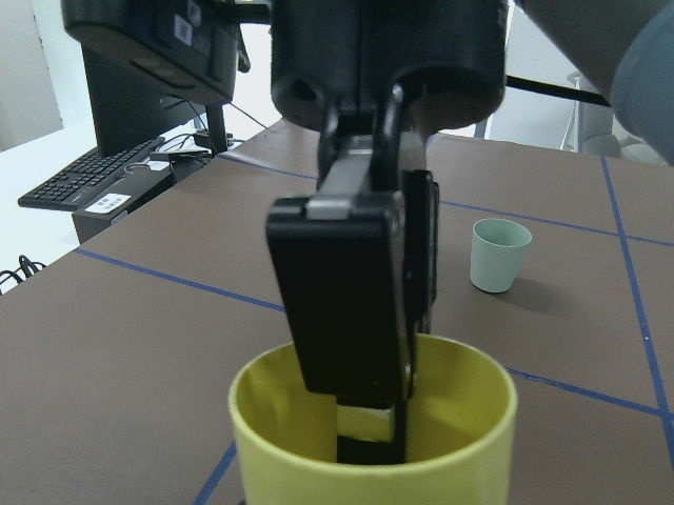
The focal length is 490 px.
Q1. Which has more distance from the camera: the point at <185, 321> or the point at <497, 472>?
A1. the point at <185, 321>

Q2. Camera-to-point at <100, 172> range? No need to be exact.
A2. 1118 mm

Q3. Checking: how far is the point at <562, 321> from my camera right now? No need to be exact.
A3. 638 mm

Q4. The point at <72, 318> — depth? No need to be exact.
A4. 607 mm

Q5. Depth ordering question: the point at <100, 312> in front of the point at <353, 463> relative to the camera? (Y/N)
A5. N

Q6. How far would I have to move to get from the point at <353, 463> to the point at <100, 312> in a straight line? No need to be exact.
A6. 563 mm

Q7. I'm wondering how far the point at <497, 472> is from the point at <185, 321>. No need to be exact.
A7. 545 mm

